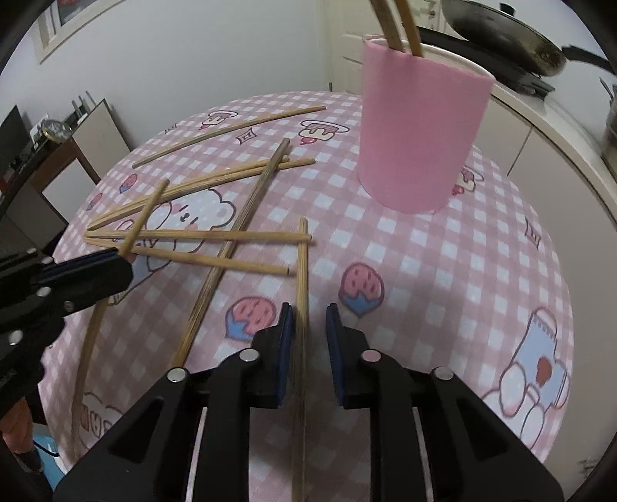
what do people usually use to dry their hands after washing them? a towel
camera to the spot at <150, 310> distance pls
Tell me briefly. The depth is 13.4 cm.
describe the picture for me a black gripper reaches over a round table in a home, with loose sticks scattered near a pink container.
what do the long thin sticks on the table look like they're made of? wood or bamboo
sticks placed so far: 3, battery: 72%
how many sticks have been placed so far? 3 sticks have been placed so far.
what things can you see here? there are some thin wooden sticks, a pink cup, a checked tablecloth, a pan and a black gripper.
